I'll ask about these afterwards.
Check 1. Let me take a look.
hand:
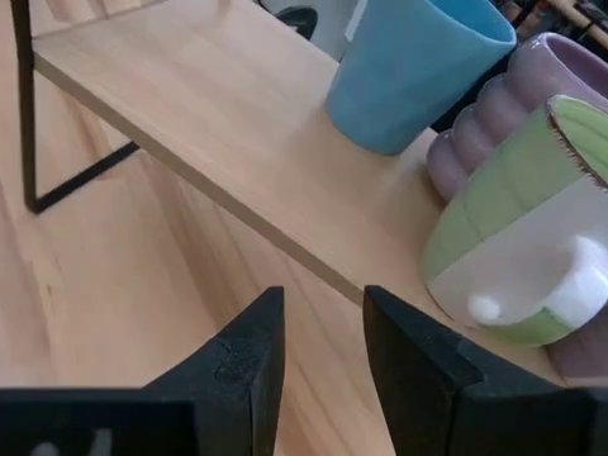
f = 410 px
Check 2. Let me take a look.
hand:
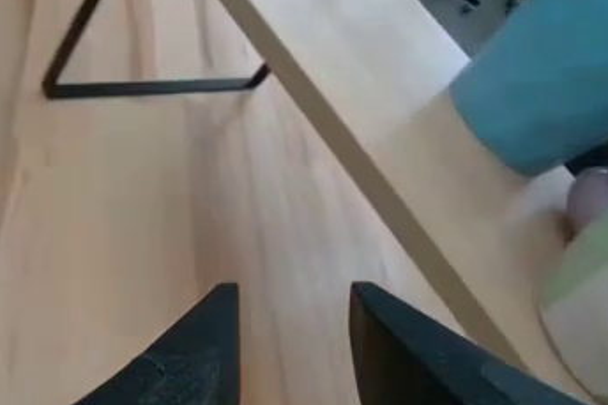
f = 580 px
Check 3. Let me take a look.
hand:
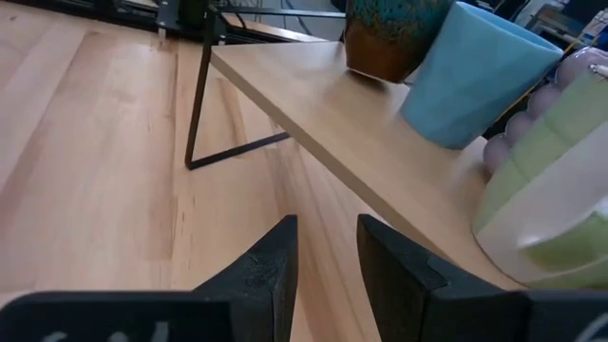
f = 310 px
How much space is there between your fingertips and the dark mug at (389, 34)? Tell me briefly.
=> Roughly 0.217 metres.
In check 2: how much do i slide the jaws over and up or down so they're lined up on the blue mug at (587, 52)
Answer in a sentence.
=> Shift 0.143 metres to the right and 0.030 metres up.
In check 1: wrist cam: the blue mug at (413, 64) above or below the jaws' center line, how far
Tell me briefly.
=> Target offset 0.063 metres up.
